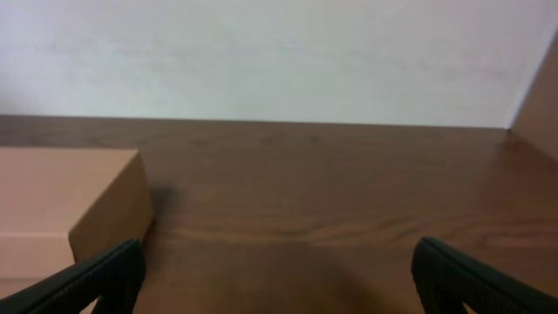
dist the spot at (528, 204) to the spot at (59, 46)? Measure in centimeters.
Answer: It's about 85.8 cm.
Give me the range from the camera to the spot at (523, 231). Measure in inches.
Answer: Maybe 14.5 in.
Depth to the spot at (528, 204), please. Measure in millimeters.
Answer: Close to 418 mm.
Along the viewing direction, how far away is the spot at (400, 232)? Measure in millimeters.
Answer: Roughly 360 mm from the viewpoint.
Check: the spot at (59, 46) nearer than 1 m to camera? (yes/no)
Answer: Yes.
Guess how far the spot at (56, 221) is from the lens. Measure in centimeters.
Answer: Estimated at 21.1 cm.
